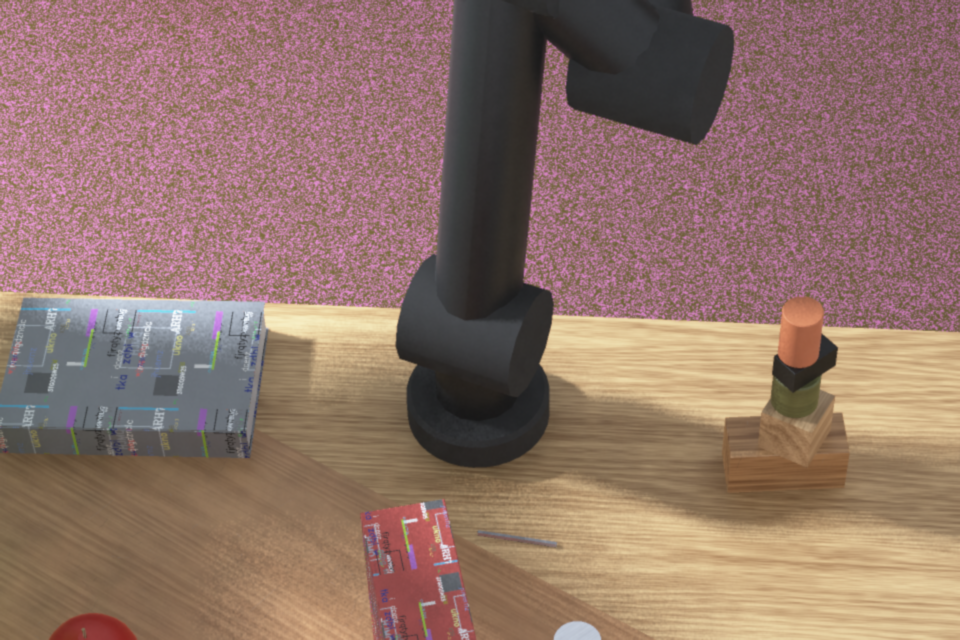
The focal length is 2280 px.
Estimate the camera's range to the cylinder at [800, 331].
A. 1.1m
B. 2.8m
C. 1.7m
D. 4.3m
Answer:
C
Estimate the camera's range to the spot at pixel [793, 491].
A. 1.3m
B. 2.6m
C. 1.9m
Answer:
C
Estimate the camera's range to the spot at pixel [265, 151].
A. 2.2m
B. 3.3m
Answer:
B
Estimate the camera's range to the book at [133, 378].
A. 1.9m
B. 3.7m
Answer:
A
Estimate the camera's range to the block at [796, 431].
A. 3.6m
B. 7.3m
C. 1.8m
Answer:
C
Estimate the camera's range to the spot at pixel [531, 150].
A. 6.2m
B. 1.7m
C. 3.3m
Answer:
B
